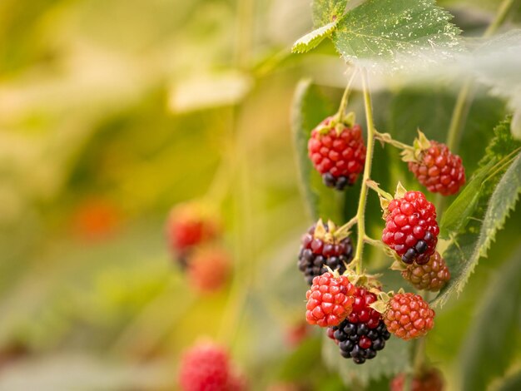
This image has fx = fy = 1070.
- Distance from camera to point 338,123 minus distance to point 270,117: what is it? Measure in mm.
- around -364 mm
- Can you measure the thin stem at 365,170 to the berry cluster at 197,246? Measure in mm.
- around 206 mm
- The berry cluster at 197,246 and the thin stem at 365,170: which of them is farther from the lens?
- the berry cluster
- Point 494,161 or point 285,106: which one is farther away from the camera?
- point 285,106
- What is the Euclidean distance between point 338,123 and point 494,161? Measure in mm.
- around 49 mm
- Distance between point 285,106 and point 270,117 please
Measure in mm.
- around 12 mm
